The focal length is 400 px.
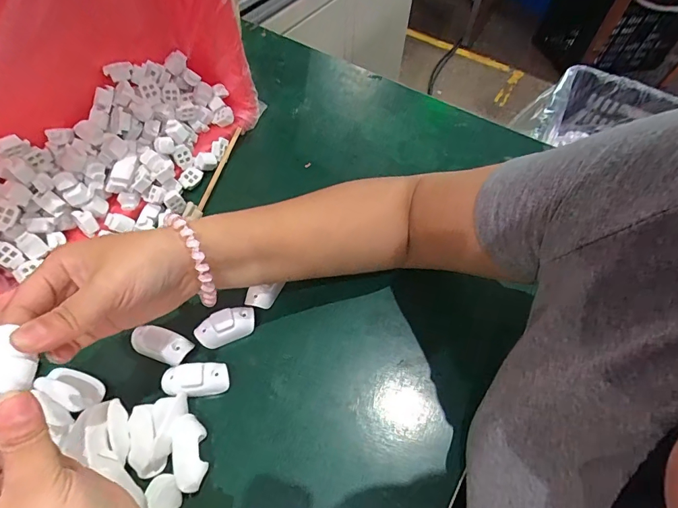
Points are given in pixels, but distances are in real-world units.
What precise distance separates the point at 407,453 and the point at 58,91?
1.499 ft

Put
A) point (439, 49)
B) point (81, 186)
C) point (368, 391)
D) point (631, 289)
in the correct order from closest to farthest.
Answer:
point (631, 289) < point (368, 391) < point (81, 186) < point (439, 49)

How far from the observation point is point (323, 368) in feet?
1.157

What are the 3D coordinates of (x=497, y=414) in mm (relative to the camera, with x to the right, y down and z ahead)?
(101, 102, 252)

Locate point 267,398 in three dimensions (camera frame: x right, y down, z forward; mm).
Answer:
(-60, 122, 334)

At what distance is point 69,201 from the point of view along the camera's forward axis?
0.379 metres

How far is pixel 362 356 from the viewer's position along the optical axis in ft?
1.180

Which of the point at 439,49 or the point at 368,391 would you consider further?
the point at 439,49

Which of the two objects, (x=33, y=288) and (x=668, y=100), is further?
(x=668, y=100)

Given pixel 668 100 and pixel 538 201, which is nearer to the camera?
pixel 538 201

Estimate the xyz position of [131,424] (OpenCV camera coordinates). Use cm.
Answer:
(-15.7, 12.9, 30.1)

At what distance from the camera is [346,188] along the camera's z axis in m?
0.341

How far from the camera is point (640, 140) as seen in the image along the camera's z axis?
18.2cm

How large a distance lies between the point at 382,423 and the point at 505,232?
0.187 meters

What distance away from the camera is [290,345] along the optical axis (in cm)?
35.9

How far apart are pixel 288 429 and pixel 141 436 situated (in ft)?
0.361

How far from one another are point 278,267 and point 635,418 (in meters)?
0.234

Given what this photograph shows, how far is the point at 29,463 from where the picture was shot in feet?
0.636

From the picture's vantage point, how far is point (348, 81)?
54.4 centimetres

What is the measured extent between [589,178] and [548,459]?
0.503ft

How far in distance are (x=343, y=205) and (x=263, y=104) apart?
0.264m

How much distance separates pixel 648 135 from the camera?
0.591 feet

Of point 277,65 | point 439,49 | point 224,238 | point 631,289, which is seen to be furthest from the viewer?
point 439,49
